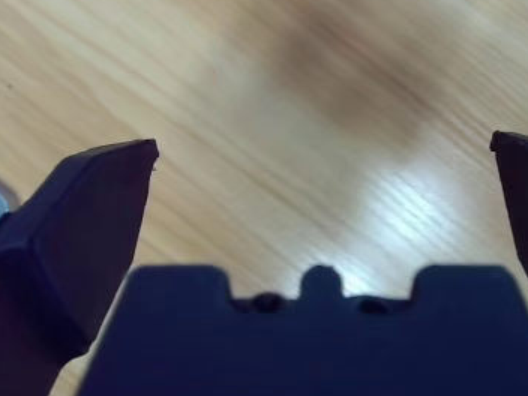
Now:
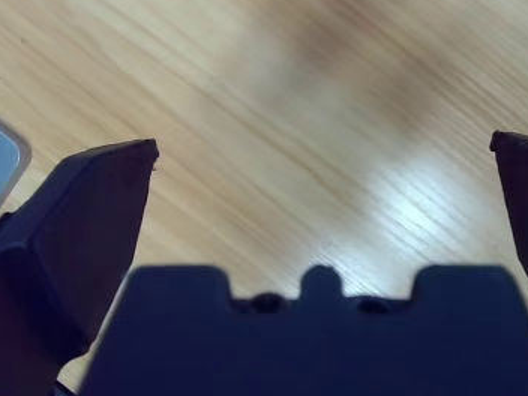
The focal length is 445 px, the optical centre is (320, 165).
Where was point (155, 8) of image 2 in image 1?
[149, 53]
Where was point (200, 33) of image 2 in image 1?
[198, 80]
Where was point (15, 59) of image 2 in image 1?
[1, 106]
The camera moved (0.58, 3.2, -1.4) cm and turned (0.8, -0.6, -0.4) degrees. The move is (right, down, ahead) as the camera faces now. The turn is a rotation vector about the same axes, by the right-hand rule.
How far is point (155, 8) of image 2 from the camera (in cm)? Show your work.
In image 1: (149, 53)
Lens distortion: small
With the camera's turn undone = (149, 53) rotated by (-0.8, 0.6, 0.4) degrees = (156, 59)
Disparity in y = 59 - 8 = 51 px
Pixels from centre = 59 - 165 = -106 px
Depth = (focal length * move down - pixels from centre * move ahead) / disparity = (445 * 3.2 - (-106) * (-1.4)) / 51 = (1424 - 148.4) / 51 = 1275.6 / 51 = 25.0 cm
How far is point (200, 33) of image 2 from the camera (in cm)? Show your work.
In image 1: (198, 80)
Lens distortion: small
With the camera's turn undone = (198, 80) rotated by (-0.8, 0.6, 0.4) degrees = (204, 86)
Disparity in y = 86 - 33 = 53 px
Pixels from centre = 86 - 165 = -79 px
Depth = (focal length * move down - pixels from centre * move ahead) / disparity = (445 * 3.2 - (-79) * (-1.4)) / 53 = (1424 - 110.6) / 53 = 1313.4 / 53 = 24.8 cm
